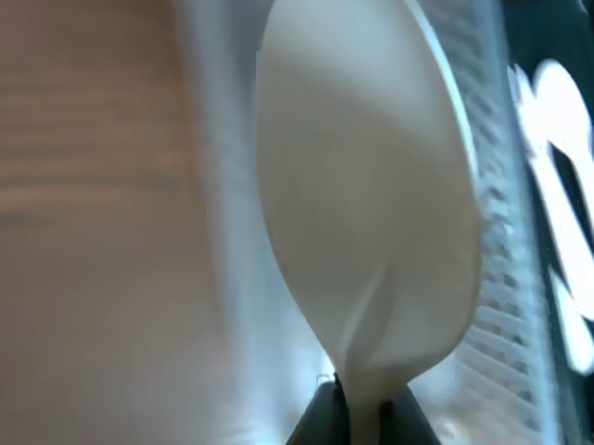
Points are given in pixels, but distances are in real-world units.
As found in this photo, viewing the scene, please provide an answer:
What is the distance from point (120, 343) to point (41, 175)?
0.10 metres

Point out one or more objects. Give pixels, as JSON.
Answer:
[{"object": "white plastic spoon", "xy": [363, 199]}]

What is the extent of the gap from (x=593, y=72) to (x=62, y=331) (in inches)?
13.53

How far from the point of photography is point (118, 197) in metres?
0.28

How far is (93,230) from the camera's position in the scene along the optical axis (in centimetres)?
28.5

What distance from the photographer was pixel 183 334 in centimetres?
28.8

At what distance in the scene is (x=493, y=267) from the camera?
230 millimetres

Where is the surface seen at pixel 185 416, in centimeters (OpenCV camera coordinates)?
(-6.2, 10.9, 28.8)

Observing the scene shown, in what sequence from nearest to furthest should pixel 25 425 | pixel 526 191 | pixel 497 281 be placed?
pixel 526 191 → pixel 497 281 → pixel 25 425

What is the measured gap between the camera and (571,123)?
0.957 ft

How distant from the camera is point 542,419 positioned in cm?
20.6

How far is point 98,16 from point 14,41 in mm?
44

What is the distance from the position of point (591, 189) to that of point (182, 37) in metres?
0.26

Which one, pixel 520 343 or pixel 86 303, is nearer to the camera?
pixel 520 343

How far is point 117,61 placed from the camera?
11.21 inches

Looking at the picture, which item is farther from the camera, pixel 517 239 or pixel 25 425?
pixel 25 425

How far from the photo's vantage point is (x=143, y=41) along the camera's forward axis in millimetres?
285

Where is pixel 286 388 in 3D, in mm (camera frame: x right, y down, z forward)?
(-6, 96, 292)
